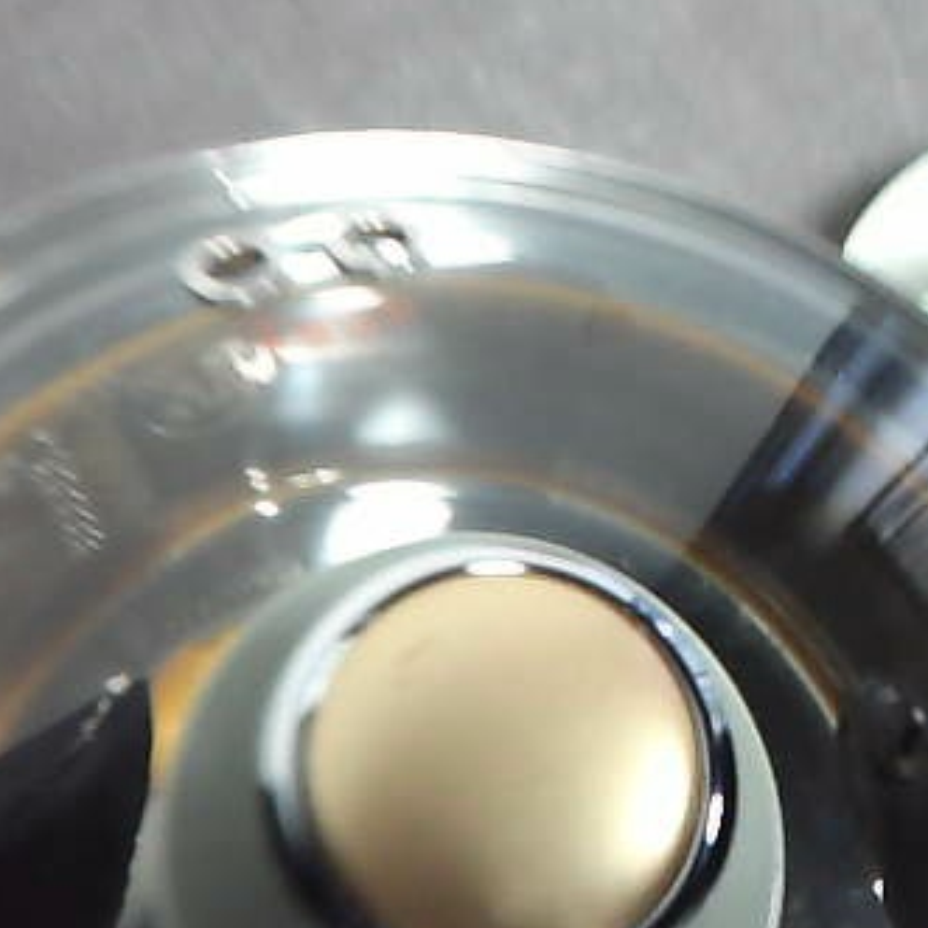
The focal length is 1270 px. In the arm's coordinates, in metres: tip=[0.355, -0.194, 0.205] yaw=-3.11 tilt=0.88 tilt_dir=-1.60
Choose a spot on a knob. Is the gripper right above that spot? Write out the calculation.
Knob: at (494, 780)
Spot straight below the gripper: (499, 718)
Offset right in the image ≈ 0.000 m
Offset up in the image ≈ -0.008 m
Image right, in the arm's axes = (cos(yaw), sin(yaw)) = (cos(-3.11), sin(-3.11)) = (-1.000, -0.032)
Image up, in the arm's axes = (-sin(yaw), cos(yaw)) = (0.032, -1.000)
Move = offset right × image right + offset up × image up = 0.000 × (-1.000, -0.032) + (-0.008) × (0.032, -1.000) = (0.000, 0.008) m
New position = tip + move = (0.355, -0.194) + (0.000, 0.008) = (0.355, -0.186) m
Distance to move = √(0.000² + 0.008²) = 0.008 m
Lined up (within 0.02 m)? 0.008 < 0.02, so yes
